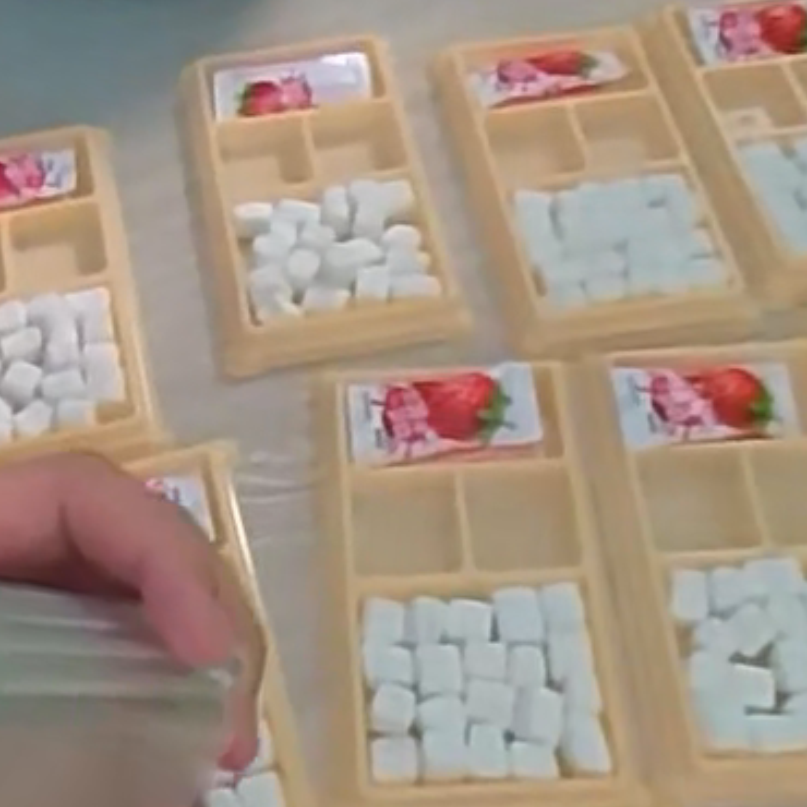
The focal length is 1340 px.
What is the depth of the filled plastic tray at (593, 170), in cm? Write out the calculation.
Opposite edges: (525, 37), (646, 347)
True size ≈ 11.4 cm
Size in the image = √((646 − 525)² + (347 − 37)²) = 333 px
Distance from the camera = focal length × true size / size in the image = 1340 × 11.4 / 333 = 45.9 cm
